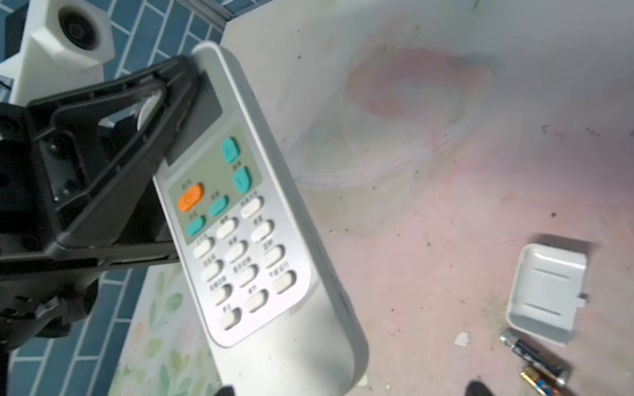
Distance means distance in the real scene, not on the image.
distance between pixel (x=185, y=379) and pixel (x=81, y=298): 34cm.
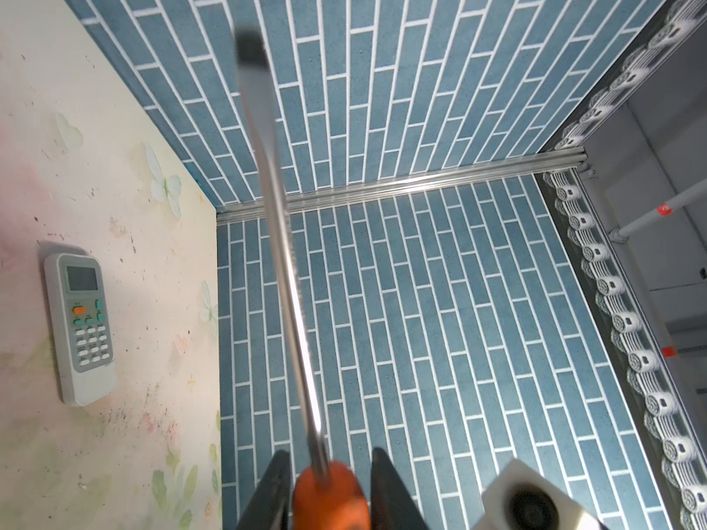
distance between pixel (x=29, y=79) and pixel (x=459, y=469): 83cm.
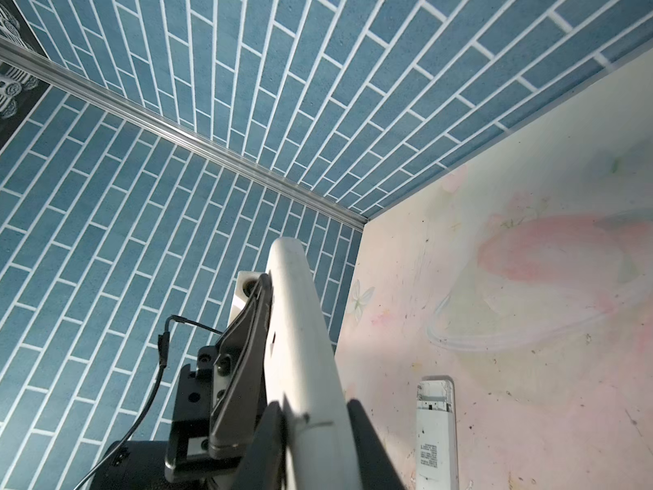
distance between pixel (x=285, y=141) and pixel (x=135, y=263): 43cm.
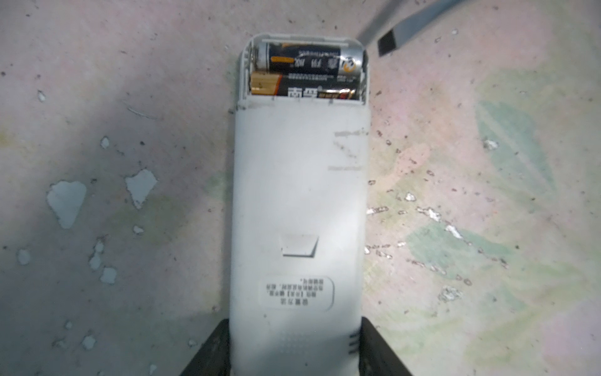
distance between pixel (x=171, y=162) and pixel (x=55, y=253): 7cm.
